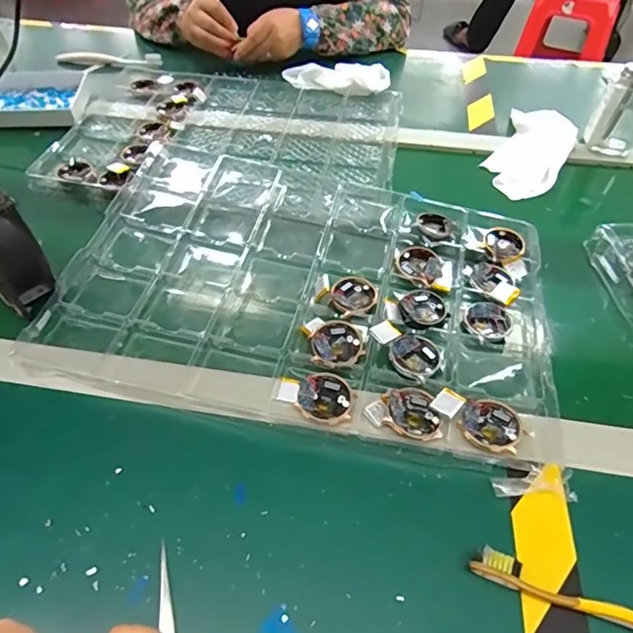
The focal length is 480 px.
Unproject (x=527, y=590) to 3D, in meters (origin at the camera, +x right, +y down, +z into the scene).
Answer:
(0.132, 0.172, 0.302)

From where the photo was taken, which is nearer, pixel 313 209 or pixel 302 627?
pixel 302 627

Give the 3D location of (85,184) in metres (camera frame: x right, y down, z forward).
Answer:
(-0.275, -0.158, 0.576)

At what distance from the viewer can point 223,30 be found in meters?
0.773

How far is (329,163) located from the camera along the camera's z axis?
0.617m

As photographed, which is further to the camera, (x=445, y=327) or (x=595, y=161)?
(x=595, y=161)

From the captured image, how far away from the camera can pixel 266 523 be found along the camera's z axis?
0.333m

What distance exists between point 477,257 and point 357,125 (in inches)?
11.31

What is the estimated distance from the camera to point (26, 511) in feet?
1.114

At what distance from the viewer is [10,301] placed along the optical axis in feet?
1.463

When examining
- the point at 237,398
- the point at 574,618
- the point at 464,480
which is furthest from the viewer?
the point at 237,398

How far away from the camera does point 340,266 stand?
0.477 metres

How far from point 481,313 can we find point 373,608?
269 millimetres

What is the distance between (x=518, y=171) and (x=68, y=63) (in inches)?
30.08

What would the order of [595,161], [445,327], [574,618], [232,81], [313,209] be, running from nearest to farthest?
1. [574,618]
2. [445,327]
3. [313,209]
4. [595,161]
5. [232,81]

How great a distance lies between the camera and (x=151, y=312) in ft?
1.500

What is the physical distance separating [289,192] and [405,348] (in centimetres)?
24.5

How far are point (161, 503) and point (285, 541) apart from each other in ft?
0.303

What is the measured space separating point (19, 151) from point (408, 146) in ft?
1.824

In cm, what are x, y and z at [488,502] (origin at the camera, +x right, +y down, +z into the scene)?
(12.2, 13.2, 34.2)

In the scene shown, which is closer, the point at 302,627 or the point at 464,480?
the point at 302,627

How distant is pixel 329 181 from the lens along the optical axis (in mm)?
591

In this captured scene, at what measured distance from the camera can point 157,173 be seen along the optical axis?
0.557 metres
